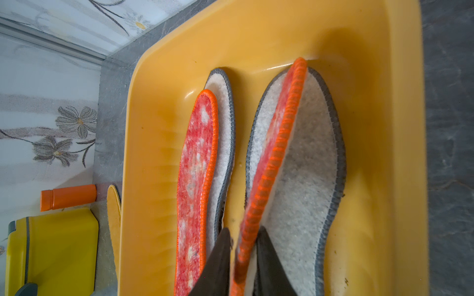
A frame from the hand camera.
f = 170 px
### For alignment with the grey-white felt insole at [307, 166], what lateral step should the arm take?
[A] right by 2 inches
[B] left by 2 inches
[A]

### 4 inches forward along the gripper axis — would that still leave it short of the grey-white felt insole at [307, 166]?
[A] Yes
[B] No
[B]

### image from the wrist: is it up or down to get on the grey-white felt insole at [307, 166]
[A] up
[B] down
[A]

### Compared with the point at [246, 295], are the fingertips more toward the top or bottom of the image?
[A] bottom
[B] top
[B]

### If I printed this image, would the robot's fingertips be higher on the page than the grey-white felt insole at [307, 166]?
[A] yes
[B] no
[B]

